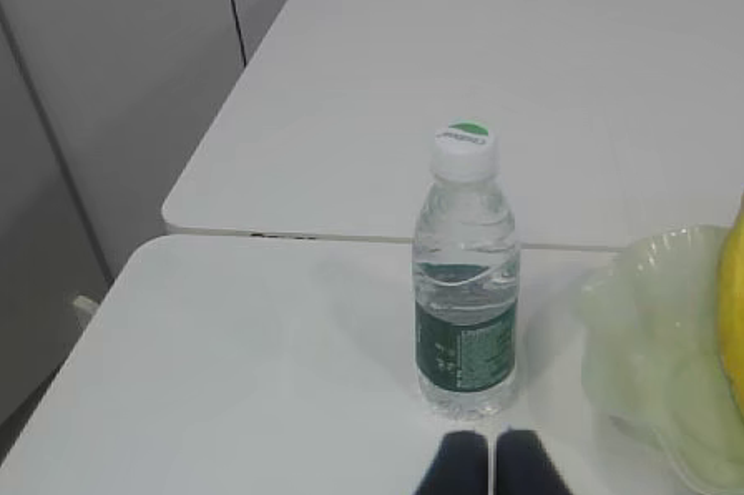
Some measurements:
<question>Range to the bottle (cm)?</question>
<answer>41.5</answer>
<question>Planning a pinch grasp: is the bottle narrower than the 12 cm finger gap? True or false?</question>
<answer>True.</answer>
